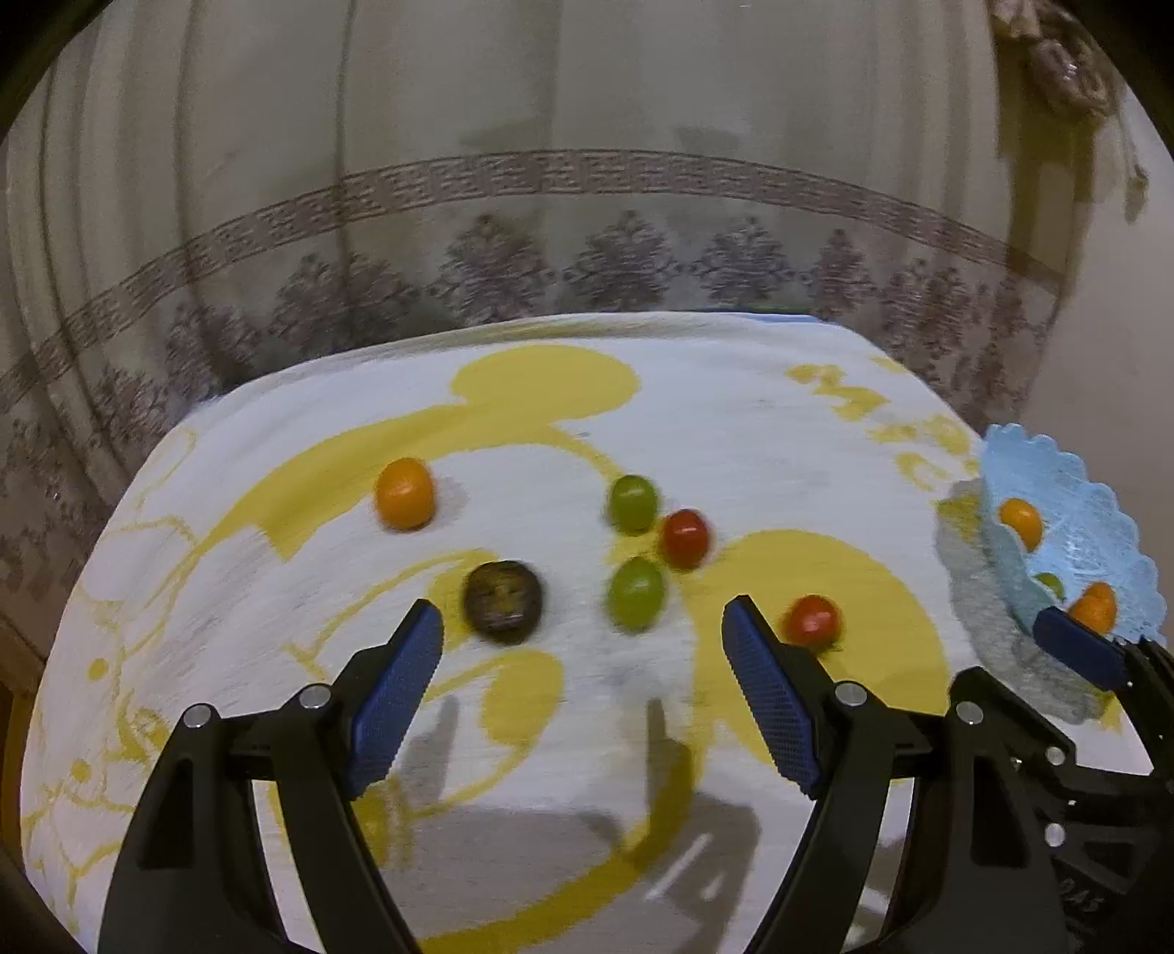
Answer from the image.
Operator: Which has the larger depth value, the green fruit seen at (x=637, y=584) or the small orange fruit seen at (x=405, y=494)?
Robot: It would be the small orange fruit.
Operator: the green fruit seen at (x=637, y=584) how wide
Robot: Around 0.026 metres across.
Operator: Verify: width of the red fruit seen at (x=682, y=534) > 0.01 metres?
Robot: Yes.
